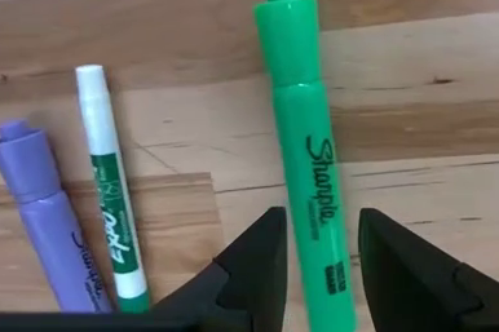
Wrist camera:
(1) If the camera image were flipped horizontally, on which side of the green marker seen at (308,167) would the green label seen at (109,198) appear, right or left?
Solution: Right.
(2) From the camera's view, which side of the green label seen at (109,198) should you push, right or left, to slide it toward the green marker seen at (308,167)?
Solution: Left.
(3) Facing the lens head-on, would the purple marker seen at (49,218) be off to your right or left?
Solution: Right.
